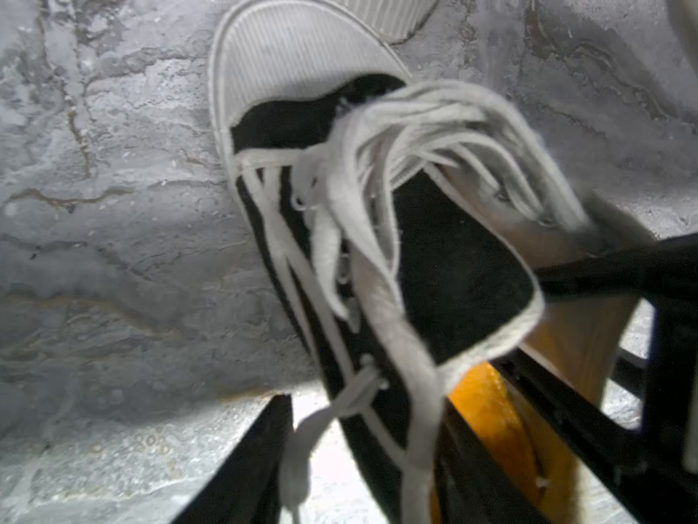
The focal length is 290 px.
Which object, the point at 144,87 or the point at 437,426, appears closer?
the point at 437,426

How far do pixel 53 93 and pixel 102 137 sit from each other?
0.026 metres

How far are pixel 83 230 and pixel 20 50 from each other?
0.077 meters

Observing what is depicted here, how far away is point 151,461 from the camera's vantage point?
140 millimetres

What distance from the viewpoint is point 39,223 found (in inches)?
5.14

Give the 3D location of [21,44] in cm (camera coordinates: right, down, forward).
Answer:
(-14.2, -8.9, 12.9)

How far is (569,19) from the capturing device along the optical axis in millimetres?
177

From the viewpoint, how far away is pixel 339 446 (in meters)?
0.152

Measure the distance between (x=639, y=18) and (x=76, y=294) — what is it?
36.8 cm

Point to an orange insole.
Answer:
[488,417]

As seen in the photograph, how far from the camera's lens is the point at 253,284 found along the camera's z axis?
14.5 cm

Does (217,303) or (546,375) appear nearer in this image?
(546,375)

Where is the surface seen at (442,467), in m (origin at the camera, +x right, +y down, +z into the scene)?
(0.026, 0.053, 0.083)

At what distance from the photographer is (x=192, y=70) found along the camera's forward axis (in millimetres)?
140

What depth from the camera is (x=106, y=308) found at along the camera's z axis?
135mm

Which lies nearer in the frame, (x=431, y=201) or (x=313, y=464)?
(x=431, y=201)

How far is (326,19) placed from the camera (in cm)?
14.4

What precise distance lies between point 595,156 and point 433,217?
15.7 centimetres
